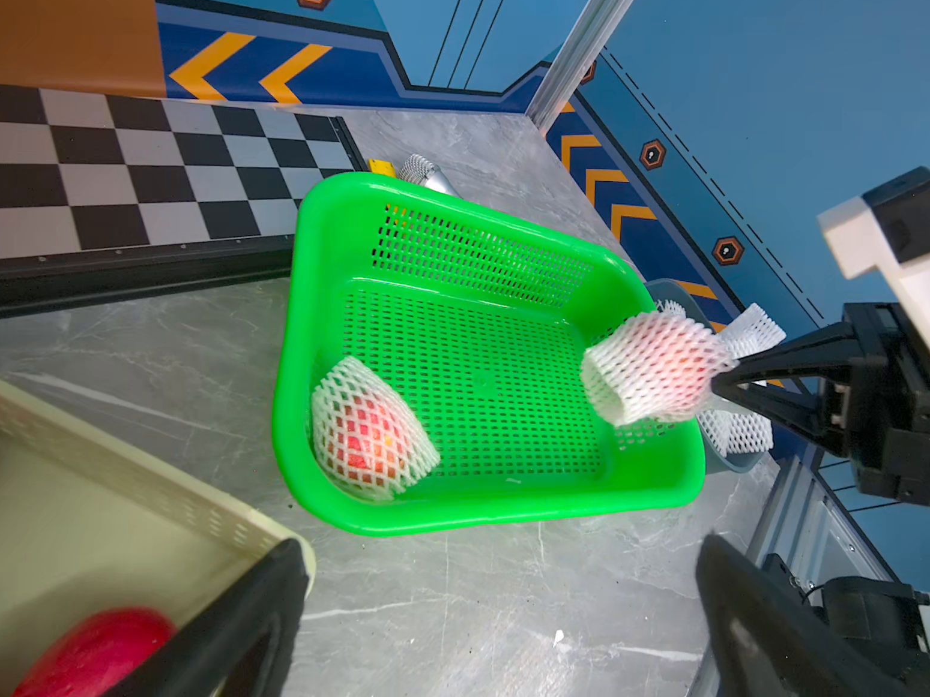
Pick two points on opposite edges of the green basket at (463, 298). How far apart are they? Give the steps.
Physical size ≈ 26.3 cm
Edges: (463, 201), (496, 522)
Apparent size = √((496 − 463)² + (522 − 201)²) = 323 px
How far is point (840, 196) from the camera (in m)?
0.539
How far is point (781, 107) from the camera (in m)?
0.556
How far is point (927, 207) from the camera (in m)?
0.185
